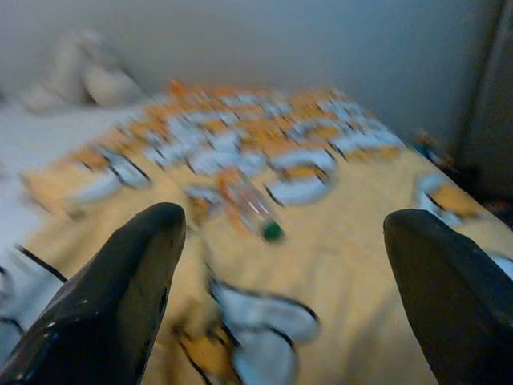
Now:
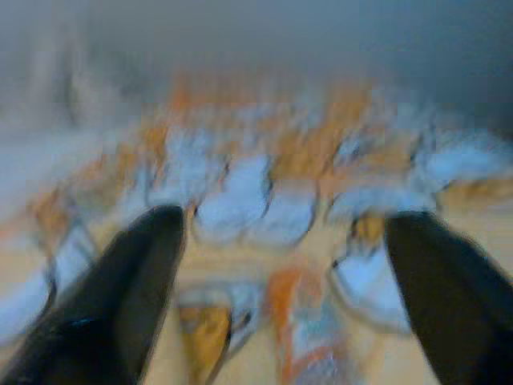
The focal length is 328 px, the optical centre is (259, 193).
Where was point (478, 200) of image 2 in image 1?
[359, 163]
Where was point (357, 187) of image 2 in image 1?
[291, 156]
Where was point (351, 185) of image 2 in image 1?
[288, 155]
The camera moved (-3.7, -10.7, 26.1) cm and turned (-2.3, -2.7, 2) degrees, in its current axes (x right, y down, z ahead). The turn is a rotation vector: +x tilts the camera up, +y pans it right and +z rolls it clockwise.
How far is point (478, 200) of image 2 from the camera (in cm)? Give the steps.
Same point in image 1: (359, 163)
Lens distortion: small
Without the rotation = (359, 163) rotated by (2.3, 2.7, -2) degrees = (375, 145)
Shift in x = 375 − 478 = -103 px
Pixels from centre = 375 − 259 = 116 px
Depth = (focal length × move right − pixels from centre × move ahead) / shift = (328 × (-3.7) − 116 × 26.1) / (-103) = (-1213.6 − 3027.6) / (-103) = -4241.2 / (-103) = 41.2 cm
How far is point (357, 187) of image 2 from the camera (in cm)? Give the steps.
Same point in image 1: (291, 156)
Lens distortion: small
Without the rotation = (291, 156) rotated by (2.3, 2.7, -2) degrees = (305, 141)
Shift in x = 305 − 357 = -52 px
Pixels from centre = 305 − 259 = 46 px
Depth = (focal length × move right − pixels from centre × move ahead) / shift = (328 × (-3.7) − 46 × 26.1) / (-52) = (-1213.6 − 1200.6) / (-52) = -2414.2 / (-52) = 46.4 cm
